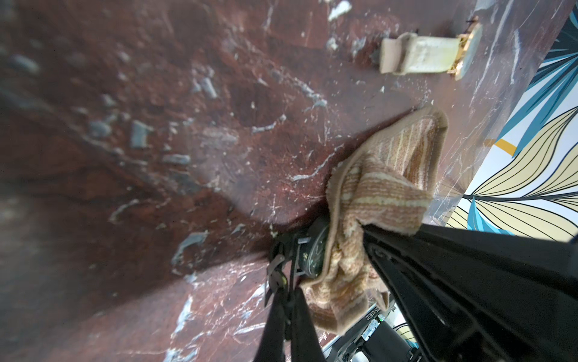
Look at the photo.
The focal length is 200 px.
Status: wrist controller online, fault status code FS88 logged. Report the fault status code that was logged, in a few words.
Code FS88
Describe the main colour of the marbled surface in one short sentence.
The marbled surface is mainly reddish brown.
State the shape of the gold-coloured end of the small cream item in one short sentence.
The gold-coloured end is round, like a disc.
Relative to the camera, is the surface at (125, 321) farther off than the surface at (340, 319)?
no
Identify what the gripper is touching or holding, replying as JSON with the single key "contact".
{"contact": "striped cloth"}
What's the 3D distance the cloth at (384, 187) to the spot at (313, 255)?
5.1 cm
